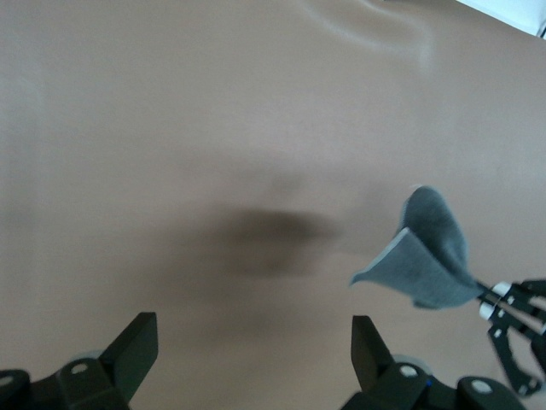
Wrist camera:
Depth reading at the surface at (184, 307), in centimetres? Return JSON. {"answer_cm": 50.6}
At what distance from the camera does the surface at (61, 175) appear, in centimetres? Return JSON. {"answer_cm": 40.7}
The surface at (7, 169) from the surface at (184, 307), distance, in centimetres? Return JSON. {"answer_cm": 29.0}
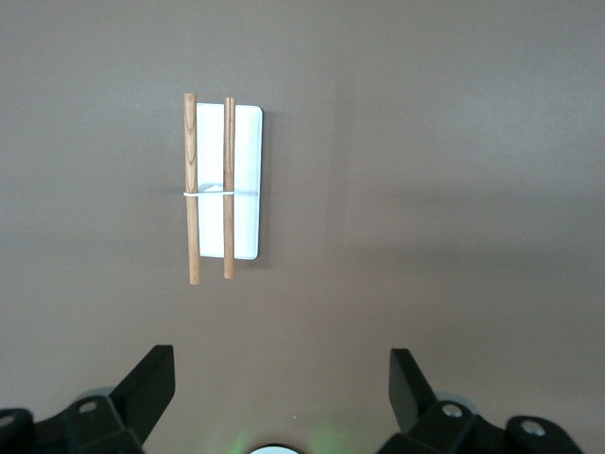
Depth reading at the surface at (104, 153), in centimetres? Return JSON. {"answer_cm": 58.2}
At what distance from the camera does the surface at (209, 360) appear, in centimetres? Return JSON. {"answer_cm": 65.5}
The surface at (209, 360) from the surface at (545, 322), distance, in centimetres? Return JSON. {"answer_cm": 58.4}
